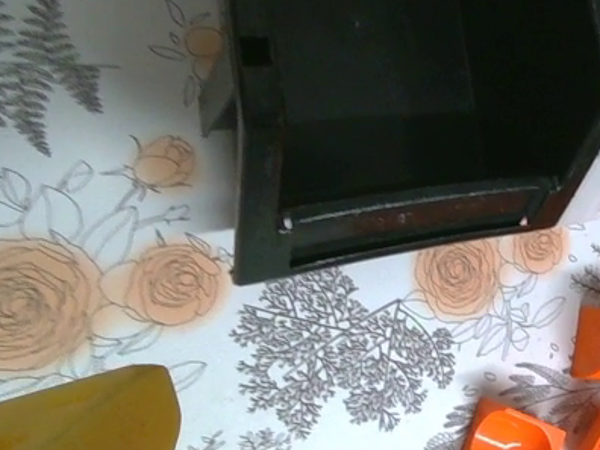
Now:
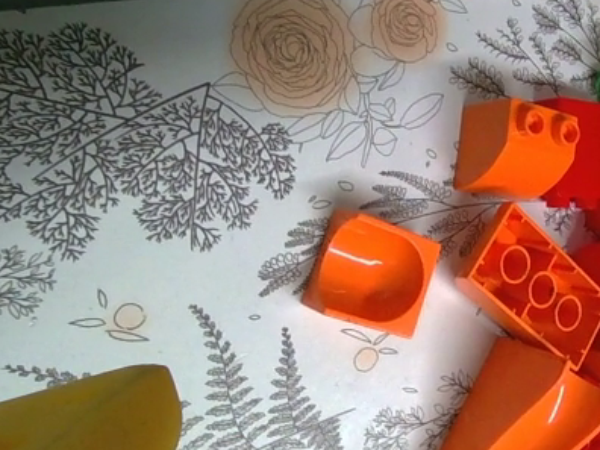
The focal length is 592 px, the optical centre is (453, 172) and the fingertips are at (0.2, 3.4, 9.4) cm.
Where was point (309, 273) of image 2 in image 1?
out of view
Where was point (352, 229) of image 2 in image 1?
[496, 418]
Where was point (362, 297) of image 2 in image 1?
out of view
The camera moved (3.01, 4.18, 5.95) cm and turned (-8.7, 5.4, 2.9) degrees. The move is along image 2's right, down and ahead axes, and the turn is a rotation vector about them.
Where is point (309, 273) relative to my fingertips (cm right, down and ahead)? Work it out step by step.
In image 1: out of view, so can't triangulate
Depth by eye ≈ 18.6 cm
Right of the camera = (x - centre x) · depth / focal length = (309 - 453) · 18.6 / 592 = -4.5 cm
Down from the camera = (y - centre y) · depth / focal length = (273 - 172) · 18.6 / 592 = 3.2 cm
Offset = (right, down, depth) - fingertips = (-4.5, 3.2, 18.6) - (0.2, 3.4, 9.4) = (-4.7, -0.2, 9.2) cm
Is that point where the fingertips would close? no
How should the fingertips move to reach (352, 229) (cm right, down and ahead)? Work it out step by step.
In image 1: (496, 418)
Lens distortion: small
Corrected for the turn = (496, 418) rotated by (8.7, -5.4, -2.9) degrees = (449, 317)
Parallax in x = 449 - 352 = 97 px
Pixels from centre = 449 - 453 = -4 px
Depth = (focal length · move right - pixels from centre · move ahead) / parallax = (592 · 3.01 - (-4) · 5.95) / 97 = (1781.92 - (-23.8)) / 97 = 1805.72 / 97 = 18.6 cm
Right of the camera = (x - centre x) · depth / focal length = (352 - 453) · 18.6 / 592 = -3.2 cm
Down from the camera = (y - centre y) · depth / focal length = (229 - 172) · 18.6 / 592 = 1.8 cm
Offset = (right, down, depth) - fingertips = (-3.2, 1.8, 18.6) - (0.2, 3.4, 9.4) = (-3.4, -1.6, 9.2) cm
Is that point where the fingertips would close? no
